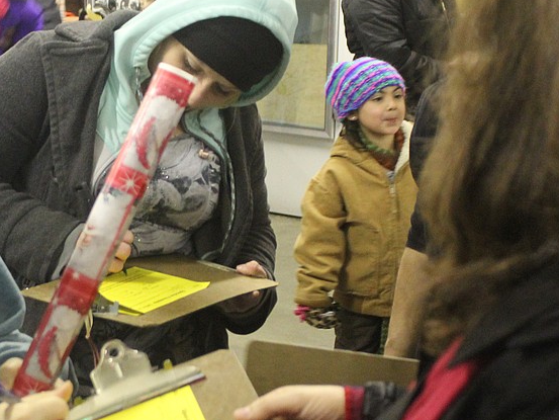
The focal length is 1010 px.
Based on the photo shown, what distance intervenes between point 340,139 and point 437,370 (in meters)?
2.17

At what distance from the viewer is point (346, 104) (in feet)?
9.67

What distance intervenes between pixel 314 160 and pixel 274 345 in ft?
13.6

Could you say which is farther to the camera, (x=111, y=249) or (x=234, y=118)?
(x=234, y=118)

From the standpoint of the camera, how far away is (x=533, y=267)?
2.56 feet

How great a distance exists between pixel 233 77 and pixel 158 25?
0.16 metres

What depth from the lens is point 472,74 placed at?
0.82 meters

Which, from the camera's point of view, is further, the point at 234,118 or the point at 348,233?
the point at 348,233

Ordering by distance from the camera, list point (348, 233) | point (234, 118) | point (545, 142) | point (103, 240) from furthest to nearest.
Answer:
point (348, 233)
point (234, 118)
point (103, 240)
point (545, 142)

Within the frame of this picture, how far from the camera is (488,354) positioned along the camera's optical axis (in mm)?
769

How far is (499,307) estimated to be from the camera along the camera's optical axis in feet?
2.56

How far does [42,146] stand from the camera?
188cm

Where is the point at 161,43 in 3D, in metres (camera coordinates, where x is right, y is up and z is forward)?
(-0.21, 0.30, 1.82)

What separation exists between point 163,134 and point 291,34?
2.14 ft

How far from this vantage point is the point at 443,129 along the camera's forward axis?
87 cm

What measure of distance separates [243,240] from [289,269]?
2.87 m

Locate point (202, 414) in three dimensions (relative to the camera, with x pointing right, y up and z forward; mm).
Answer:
(-94, -250, 1229)

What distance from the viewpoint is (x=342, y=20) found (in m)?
5.27

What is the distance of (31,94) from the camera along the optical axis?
5.98ft

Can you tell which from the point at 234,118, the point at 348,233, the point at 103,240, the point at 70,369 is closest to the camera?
the point at 103,240

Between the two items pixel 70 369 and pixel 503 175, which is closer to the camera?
pixel 503 175

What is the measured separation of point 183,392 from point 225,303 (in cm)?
68

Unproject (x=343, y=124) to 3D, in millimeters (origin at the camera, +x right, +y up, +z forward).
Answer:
(186, 250, 3024)
